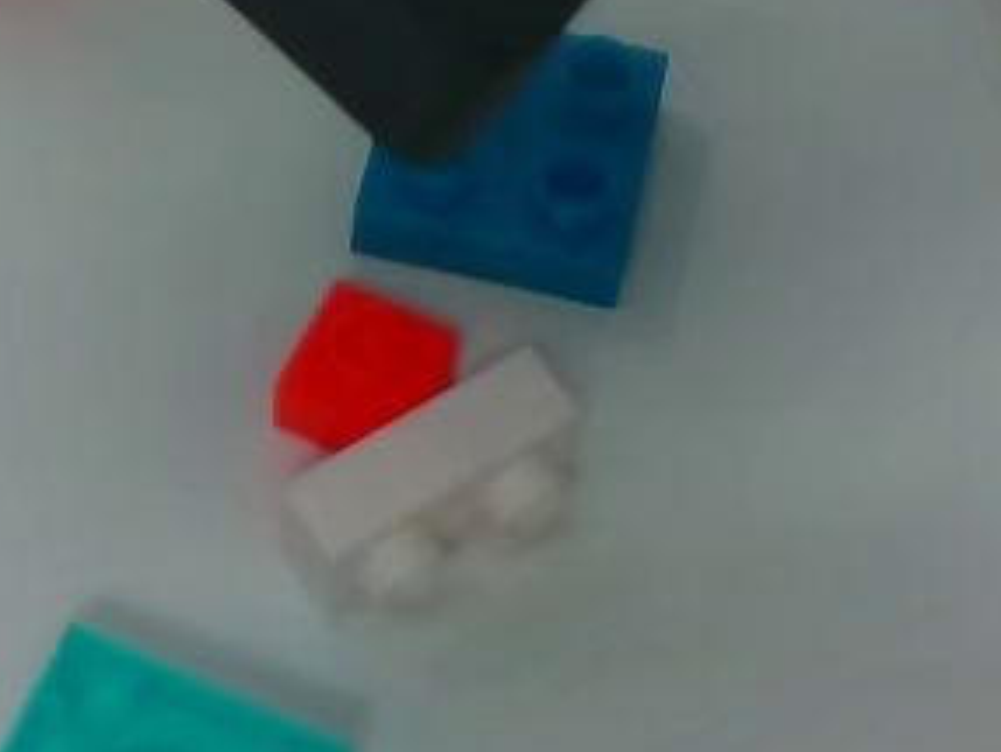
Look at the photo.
**Question:** Turned a quarter turn counterclockwise, would the blue block at (526, 173) sit above the small red block at (365, 365) in the picture?
**Answer:** Yes

**Question:** Does nudging the blue block at (526, 173) on its left side, as the camera sees it, move it closer or farther, relative to the small red block at (365, 365)?
**Answer:** Farther

